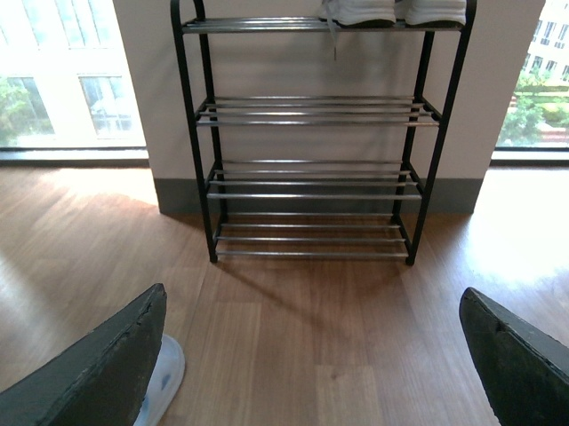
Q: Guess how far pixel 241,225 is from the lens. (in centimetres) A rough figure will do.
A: 102
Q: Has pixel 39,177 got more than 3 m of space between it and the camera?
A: no
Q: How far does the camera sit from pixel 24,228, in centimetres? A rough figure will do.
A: 104
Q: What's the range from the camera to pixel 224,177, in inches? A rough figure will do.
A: 41
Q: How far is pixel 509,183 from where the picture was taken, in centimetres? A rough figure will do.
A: 126
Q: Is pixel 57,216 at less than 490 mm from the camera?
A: no
